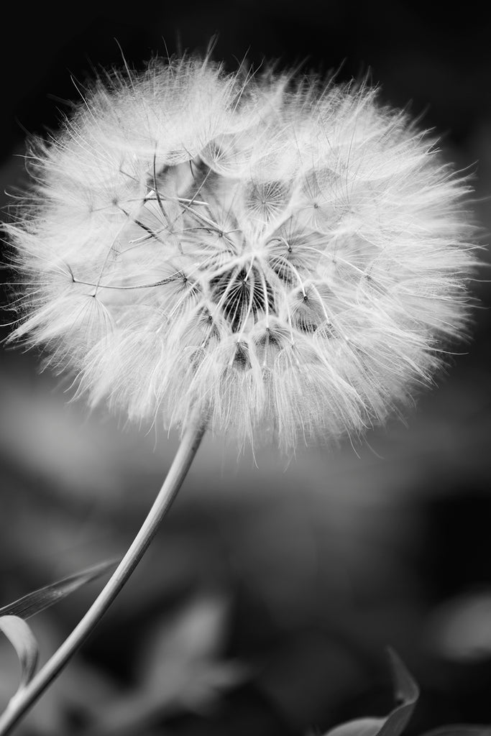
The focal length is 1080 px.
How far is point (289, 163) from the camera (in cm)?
19.3
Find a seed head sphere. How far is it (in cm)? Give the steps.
Location: (241, 251)
Edge pixels: (13, 222), (466, 281)
Size in the image = sqrt((466 - 13)^2 + (281 - 222)^2) = 457 px
Real size ≈ 8.2 cm
Depth = focal length * real size / size in the image = 1080 * 8.2 / 457 = 19.4 cm
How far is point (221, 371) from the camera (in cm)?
18.2
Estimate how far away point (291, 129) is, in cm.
19.6
